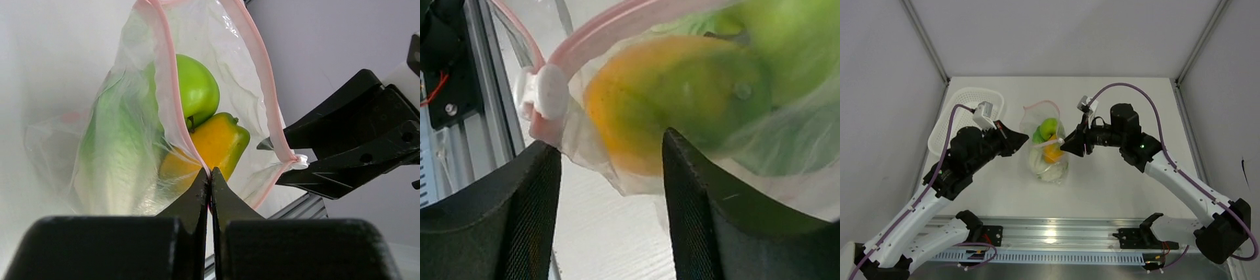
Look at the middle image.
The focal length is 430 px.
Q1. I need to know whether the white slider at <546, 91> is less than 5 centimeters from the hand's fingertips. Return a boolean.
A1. True

